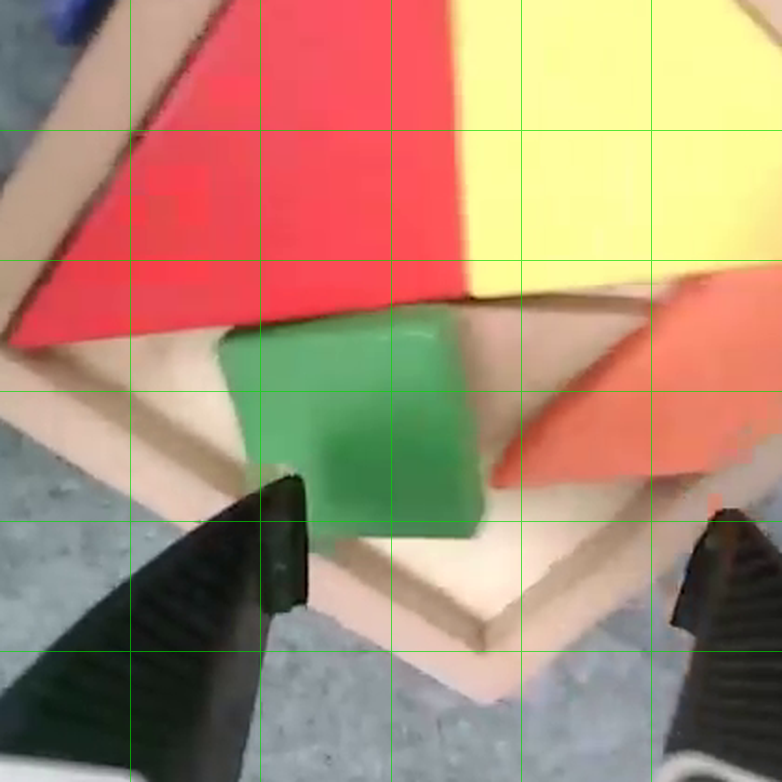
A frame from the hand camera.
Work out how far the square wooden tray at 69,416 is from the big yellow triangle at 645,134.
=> 9.9 cm
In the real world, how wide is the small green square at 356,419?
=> 3.8 cm
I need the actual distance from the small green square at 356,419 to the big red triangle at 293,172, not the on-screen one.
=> 3.8 cm
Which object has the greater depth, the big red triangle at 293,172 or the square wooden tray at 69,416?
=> the square wooden tray
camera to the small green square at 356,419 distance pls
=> 12.9 cm
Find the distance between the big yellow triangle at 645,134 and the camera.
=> 11.5 cm
